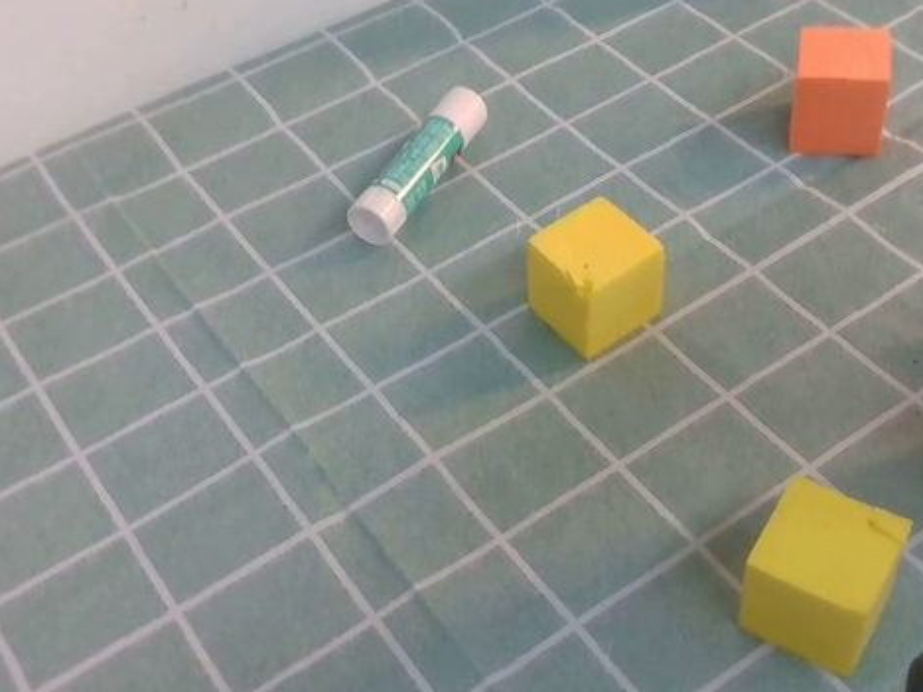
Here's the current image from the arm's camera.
Is it false that the orange cube located at (843, 60) sits right of the photo's centre?

no

In OpenGL-style texture coordinates with v = 0 at the bottom of the image, which has the greater v, the yellow cube located at (821, 570) or the orange cube located at (843, 60)?

the orange cube

If you swept your eyes down from the top edge of the picture, which of the orange cube located at (843, 60) or the yellow cube located at (821, 570) would you come to first?

the orange cube

